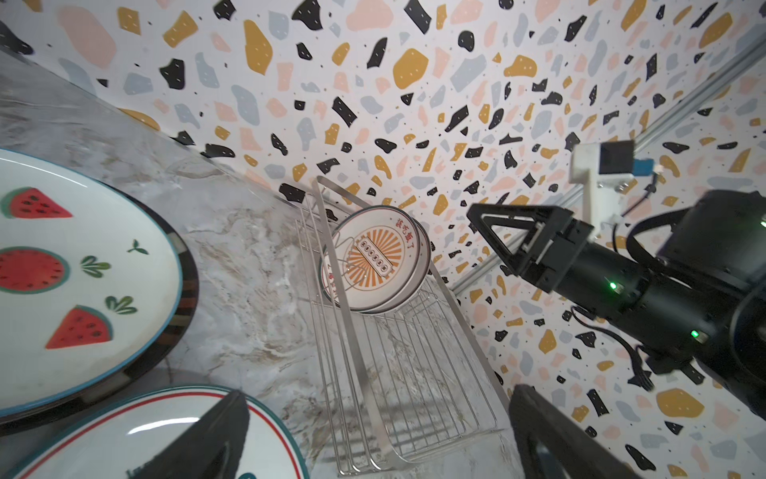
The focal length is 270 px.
If you read the photo like a line of English text, does the plate at <115, 441> come before or after the middle?
A: after
B: before
B

Want the plate at <115, 441> closer to the image centre? Push it from which side, left or right?
A: right
B: left
B

